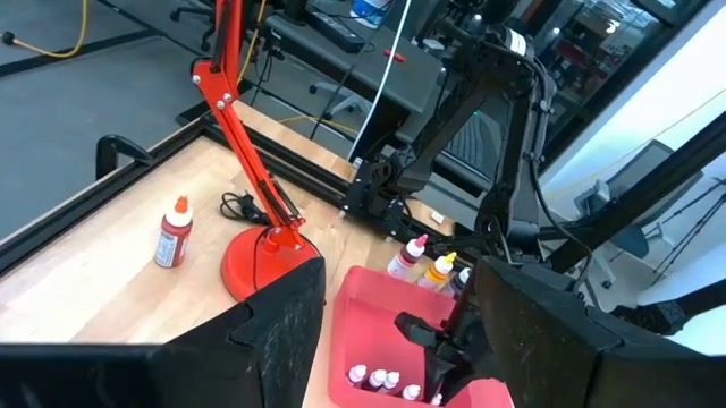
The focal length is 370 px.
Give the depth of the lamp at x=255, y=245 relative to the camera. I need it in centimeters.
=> 51.1 cm.
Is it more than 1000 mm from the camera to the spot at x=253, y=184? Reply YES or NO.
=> NO.
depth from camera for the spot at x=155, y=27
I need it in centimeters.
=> 249.7 cm.
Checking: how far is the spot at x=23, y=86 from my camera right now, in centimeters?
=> 166.1 cm.
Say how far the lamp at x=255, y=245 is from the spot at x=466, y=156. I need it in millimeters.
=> 706 mm.
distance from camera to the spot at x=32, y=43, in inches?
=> 73.5 in.
